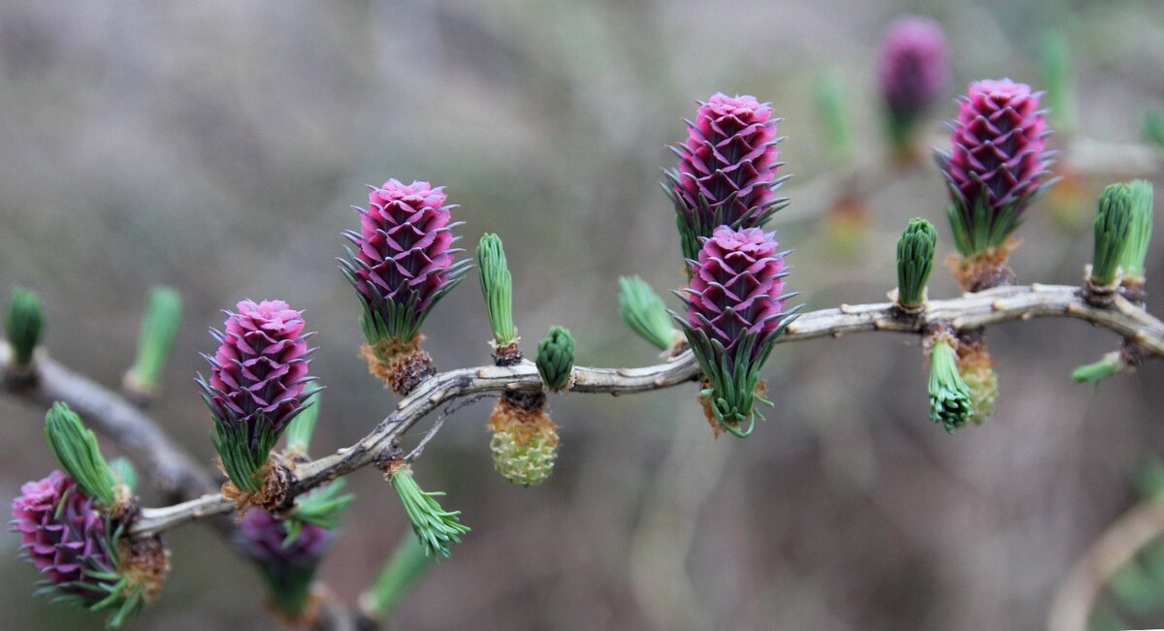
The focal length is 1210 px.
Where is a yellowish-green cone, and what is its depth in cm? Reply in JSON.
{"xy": [523, 439], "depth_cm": 13.8}
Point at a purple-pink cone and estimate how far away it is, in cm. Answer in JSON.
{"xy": [995, 161], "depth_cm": 15.1}
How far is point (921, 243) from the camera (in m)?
0.138
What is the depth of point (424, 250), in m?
0.134
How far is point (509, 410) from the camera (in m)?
0.140
